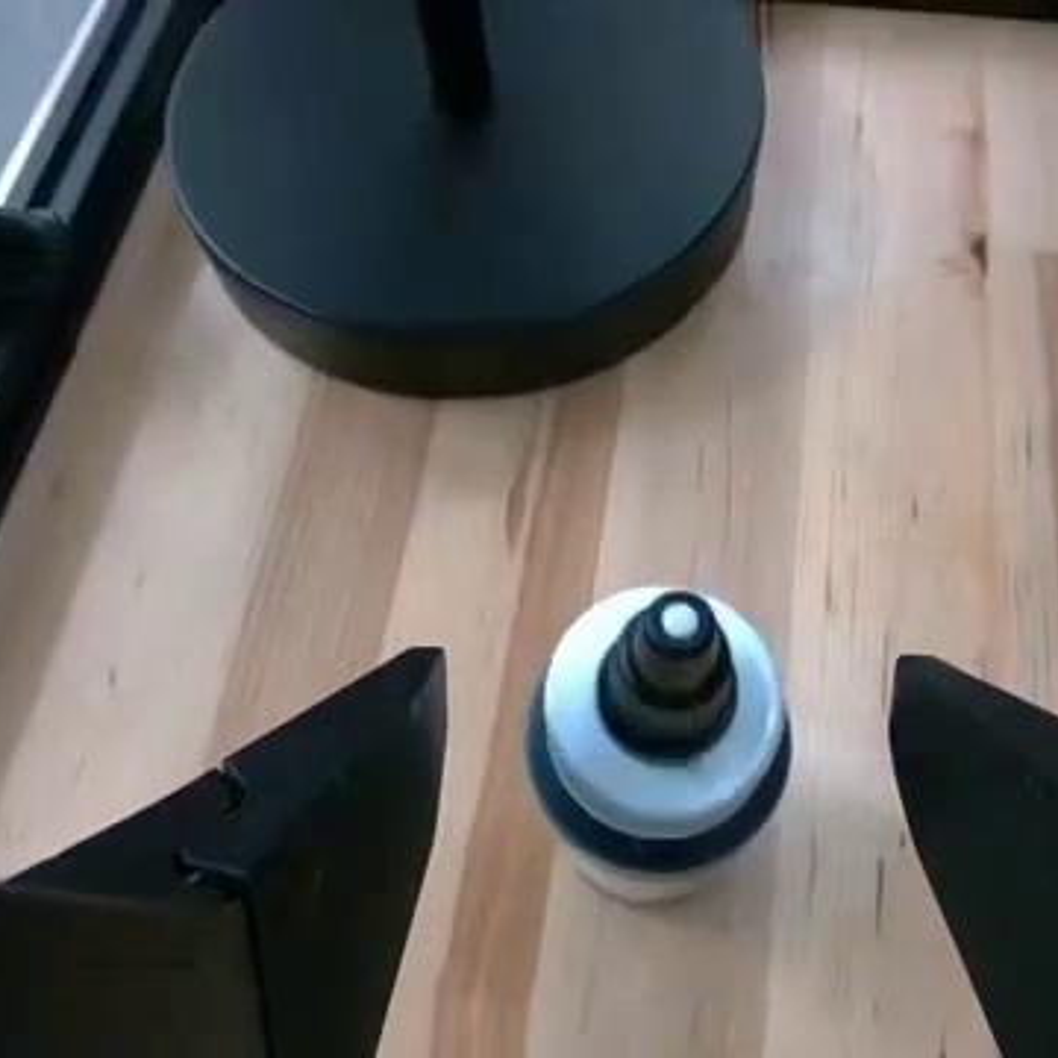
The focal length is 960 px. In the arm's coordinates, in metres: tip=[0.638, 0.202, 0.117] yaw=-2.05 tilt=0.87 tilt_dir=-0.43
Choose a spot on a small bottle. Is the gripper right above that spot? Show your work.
Small bottle: pixel (683, 768)
Going straight down, the gripper lands at: (687, 762)
Offset right in the picture: about 0.000 m
Offset up in the picture: about 0.000 m
Picture right, in the arm's axes = (cos(yaw), sin(yaw)) = (cos(-2.05), sin(-2.05)) = (-0.461, -0.887)
Picture up, in the arm's axes = (-sin(yaw), cos(yaw)) = (0.887, -0.461)
Move = offset right * picture right + offset up * picture up = 0.000 * (-0.461, -0.887) + 0.000 * (0.887, -0.461) = (0.000, 0.000) m
Target = tip + move = (0.638, 0.202) + (0.000, 0.000) = (0.638, 0.202) m
Distance to move = sqrt(0.000^2 + 0.000^2) = 0.000 m
Lined up (within 0.02 m)? 0.000 < 0.02, so yes
